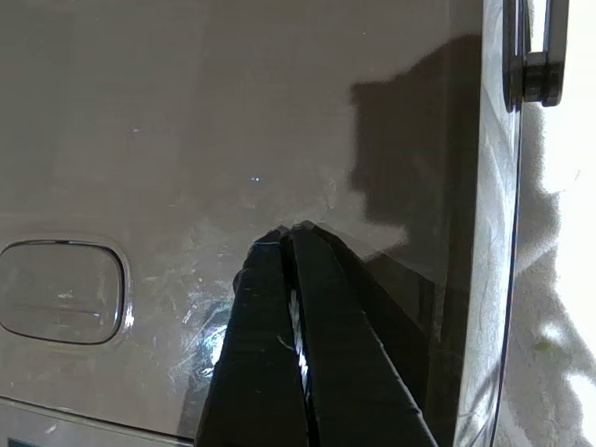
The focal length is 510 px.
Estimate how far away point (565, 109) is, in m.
0.265
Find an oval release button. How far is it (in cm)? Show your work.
Pixel: (58, 278)
Endpoints: (55, 340), (61, 242)
Span in pixels = √((61 − 55)² + (340 − 242)²) = 98 px
Actual span ≈ 3.4 cm
Distance from the camera = focal length × actual span ÷ span in pixels = 510 × 3.4 ÷ 98 = 17.7 cm
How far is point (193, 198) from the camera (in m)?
0.152
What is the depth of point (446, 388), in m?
0.119
